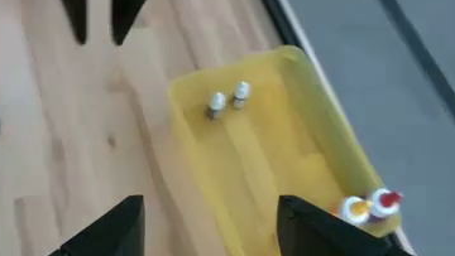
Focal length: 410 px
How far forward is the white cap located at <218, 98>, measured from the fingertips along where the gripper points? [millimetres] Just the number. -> 406
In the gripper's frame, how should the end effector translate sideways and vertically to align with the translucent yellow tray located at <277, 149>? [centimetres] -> right: 11.5 and down: 13.8
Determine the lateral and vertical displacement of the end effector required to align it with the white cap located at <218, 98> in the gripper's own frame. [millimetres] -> right: 34 and down: 69
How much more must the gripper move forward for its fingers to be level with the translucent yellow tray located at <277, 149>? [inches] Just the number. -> 16.1
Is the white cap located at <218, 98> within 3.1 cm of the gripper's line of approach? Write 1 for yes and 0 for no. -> 0
